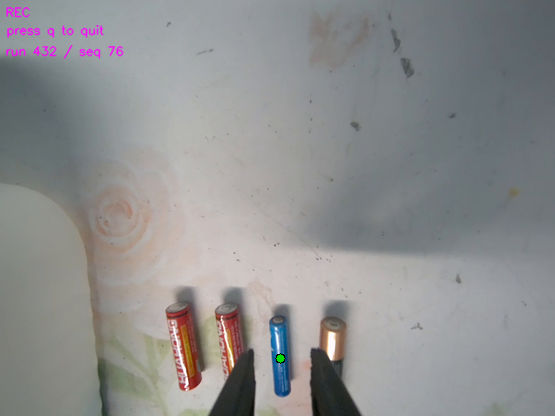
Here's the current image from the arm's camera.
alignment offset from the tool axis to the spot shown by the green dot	right 3 mm, then down 43 mm
